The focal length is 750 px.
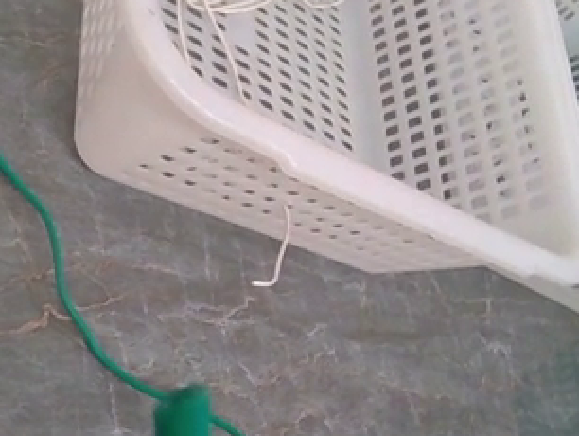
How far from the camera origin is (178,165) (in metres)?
0.285

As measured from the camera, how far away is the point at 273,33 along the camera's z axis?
17.25 inches

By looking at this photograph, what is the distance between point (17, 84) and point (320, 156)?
0.140 meters

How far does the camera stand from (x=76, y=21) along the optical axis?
344 millimetres

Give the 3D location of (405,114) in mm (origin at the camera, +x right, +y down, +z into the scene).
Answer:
(66, -59, 455)

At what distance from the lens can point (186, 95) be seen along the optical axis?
21.6 cm

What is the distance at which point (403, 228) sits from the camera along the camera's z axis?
1.073 ft

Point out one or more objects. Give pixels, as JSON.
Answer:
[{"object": "green cable", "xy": [59, 272]}]

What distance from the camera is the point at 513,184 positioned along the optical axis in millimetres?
401

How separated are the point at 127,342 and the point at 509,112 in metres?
0.242

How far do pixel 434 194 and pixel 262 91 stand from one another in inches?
4.28

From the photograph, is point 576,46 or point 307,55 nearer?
point 307,55

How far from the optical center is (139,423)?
283 mm

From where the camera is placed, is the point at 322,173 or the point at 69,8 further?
the point at 69,8

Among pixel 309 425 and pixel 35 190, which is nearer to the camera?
pixel 35 190

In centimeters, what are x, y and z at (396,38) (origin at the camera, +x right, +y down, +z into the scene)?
(6.3, -10.8, 48.2)

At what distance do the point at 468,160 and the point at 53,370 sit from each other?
25.4 centimetres

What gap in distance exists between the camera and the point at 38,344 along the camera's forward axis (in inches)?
10.44
